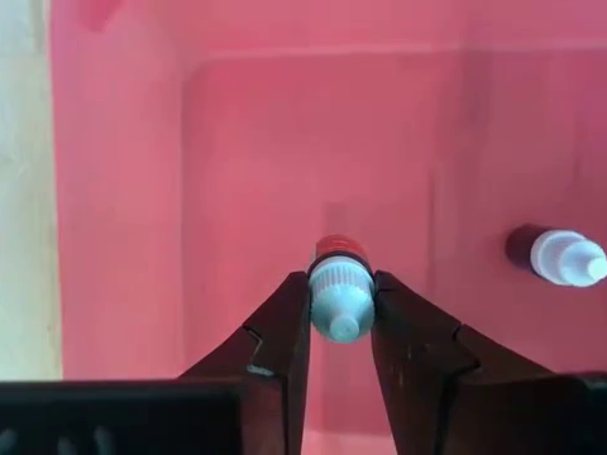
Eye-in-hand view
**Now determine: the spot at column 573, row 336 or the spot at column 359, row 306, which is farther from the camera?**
The spot at column 573, row 336.

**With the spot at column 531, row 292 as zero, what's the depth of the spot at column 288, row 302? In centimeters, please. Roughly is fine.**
-8 cm.

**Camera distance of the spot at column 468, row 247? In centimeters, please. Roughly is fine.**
17 cm.

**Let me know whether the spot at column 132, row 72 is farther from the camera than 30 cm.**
No.

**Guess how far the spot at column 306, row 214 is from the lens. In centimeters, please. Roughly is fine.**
18 cm.

